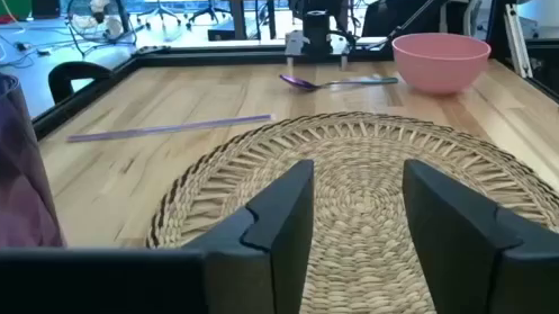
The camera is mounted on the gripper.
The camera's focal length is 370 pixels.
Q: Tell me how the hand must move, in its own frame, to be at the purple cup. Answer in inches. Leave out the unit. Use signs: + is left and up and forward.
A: [+8.2, -3.3, +3.7]
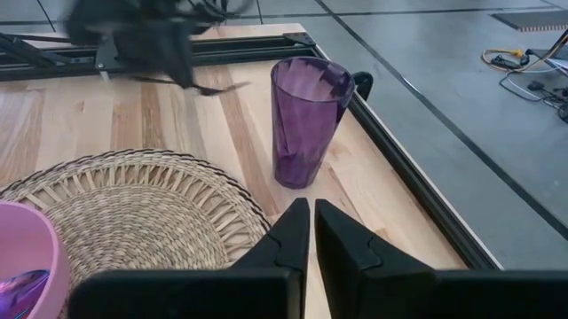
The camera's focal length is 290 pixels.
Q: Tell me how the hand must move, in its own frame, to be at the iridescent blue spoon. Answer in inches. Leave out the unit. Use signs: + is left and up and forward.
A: [+9.5, -5.3, +3.9]
